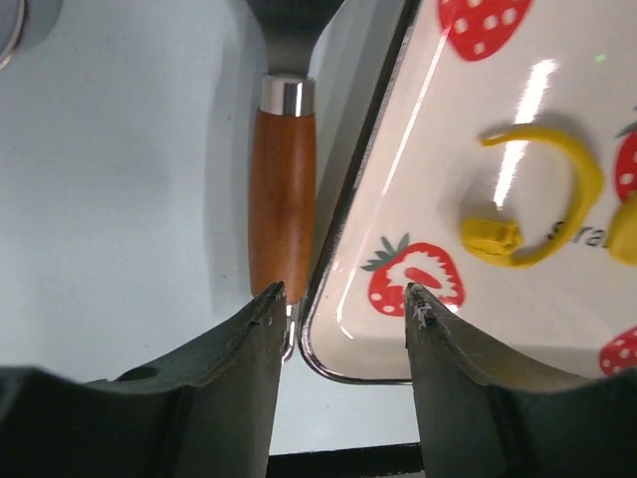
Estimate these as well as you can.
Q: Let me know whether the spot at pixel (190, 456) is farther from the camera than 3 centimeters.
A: yes
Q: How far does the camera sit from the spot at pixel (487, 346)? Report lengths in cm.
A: 9
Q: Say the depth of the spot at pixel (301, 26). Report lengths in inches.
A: 6
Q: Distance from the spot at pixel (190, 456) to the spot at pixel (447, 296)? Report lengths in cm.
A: 18
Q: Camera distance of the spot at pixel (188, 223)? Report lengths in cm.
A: 18
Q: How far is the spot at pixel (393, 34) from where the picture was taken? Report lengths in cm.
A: 15
